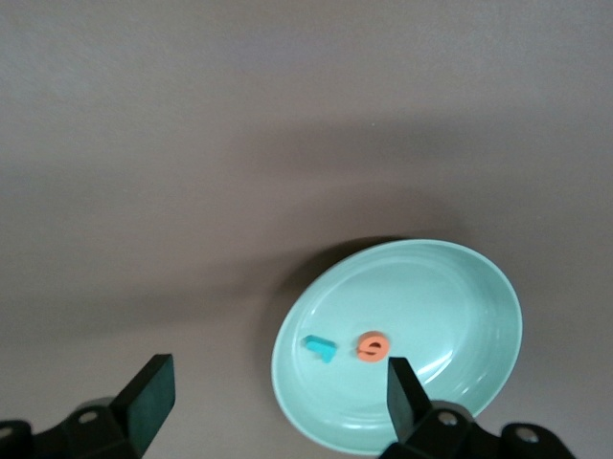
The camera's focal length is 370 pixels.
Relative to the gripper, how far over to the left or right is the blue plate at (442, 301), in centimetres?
Around 11.8cm right.
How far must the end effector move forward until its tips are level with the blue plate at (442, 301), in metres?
Around 0.130m to go.
